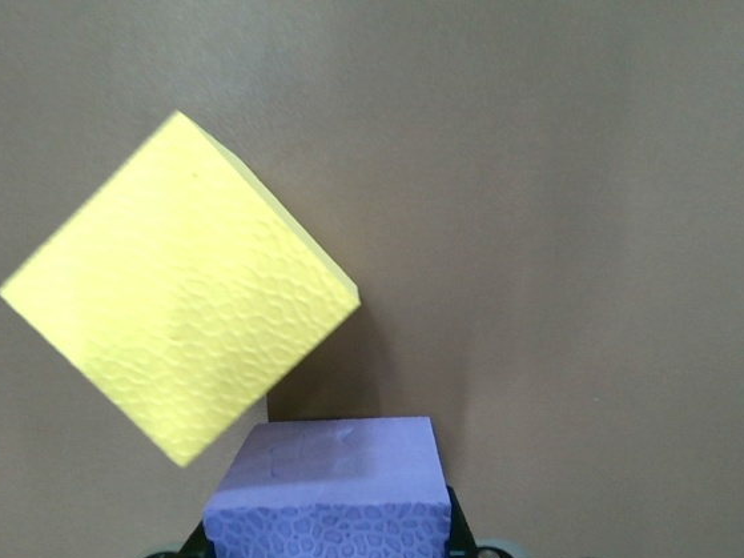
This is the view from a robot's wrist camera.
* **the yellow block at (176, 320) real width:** 6 cm.
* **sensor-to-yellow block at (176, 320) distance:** 12 cm.
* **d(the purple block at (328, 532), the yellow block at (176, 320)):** 6 cm.
